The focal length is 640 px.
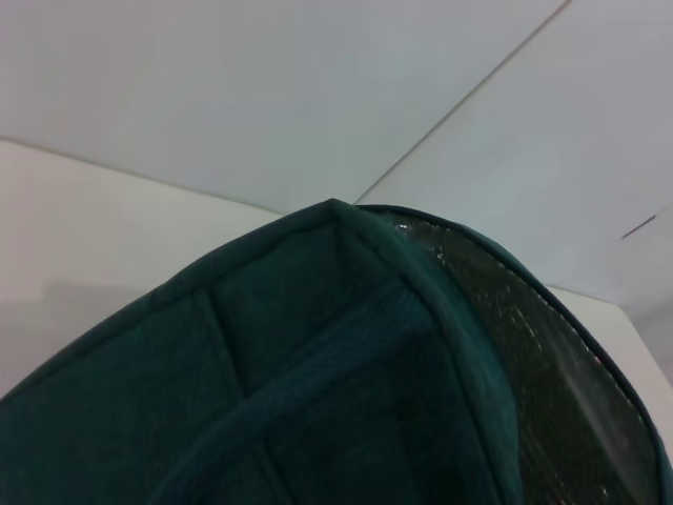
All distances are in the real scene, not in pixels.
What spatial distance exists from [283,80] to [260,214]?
13.7cm

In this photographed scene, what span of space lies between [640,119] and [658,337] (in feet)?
2.317

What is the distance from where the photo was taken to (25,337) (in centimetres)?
34.0

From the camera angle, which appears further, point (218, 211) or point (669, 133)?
point (669, 133)

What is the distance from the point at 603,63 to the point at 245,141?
0.263m

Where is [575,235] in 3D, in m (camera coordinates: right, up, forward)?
(0.265, 0.022, 0.695)

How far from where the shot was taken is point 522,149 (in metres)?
0.529

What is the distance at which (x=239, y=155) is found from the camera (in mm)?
443

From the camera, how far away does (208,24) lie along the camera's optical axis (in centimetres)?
34.9

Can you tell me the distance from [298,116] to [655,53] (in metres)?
0.269

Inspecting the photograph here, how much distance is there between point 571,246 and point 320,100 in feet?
1.364

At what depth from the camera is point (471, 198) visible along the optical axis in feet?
1.874

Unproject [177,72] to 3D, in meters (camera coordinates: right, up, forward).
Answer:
(-0.088, 0.106, 0.371)

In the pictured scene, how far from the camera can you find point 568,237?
0.696m

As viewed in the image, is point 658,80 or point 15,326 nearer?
point 15,326

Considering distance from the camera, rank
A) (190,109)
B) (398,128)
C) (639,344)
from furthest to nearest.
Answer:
1. (639,344)
2. (398,128)
3. (190,109)

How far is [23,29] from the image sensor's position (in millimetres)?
330

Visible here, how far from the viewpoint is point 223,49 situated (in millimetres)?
366

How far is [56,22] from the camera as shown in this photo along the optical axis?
330 mm

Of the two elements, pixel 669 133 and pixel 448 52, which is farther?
pixel 669 133

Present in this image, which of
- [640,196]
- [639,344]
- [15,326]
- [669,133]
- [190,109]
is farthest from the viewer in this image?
[639,344]

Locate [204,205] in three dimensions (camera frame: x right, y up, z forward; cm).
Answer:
(-9.2, 3.7, 47.1)

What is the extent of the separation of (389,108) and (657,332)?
867mm
